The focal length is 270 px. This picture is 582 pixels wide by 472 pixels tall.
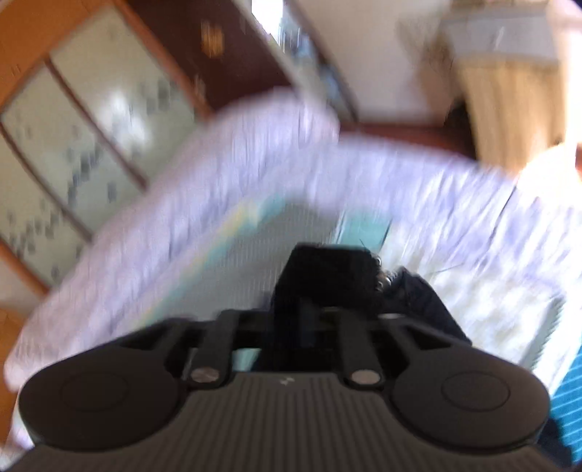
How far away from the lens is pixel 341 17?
123.4 cm

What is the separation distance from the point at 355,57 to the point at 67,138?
81.98 inches

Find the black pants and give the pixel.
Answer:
(327, 268)

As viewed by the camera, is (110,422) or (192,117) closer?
(110,422)

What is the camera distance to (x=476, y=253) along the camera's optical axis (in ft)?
0.921

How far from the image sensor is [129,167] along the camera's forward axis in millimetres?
1742

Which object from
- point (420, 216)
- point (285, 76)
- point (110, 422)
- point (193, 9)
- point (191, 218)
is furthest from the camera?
point (285, 76)

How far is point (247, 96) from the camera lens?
1892mm

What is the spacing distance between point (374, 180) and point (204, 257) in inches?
16.87

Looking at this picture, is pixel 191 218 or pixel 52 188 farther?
pixel 52 188

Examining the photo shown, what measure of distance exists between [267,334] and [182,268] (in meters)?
0.637

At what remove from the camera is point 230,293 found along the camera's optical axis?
1.633 feet

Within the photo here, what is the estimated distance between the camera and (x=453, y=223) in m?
0.331

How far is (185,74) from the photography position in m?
1.619

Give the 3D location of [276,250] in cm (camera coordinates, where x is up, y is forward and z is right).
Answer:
(-3.2, 51.2, -1.3)

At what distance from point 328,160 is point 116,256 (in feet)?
2.589

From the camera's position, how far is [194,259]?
67.0 cm

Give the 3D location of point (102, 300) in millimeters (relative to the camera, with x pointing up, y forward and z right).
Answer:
(-241, 797, -654)
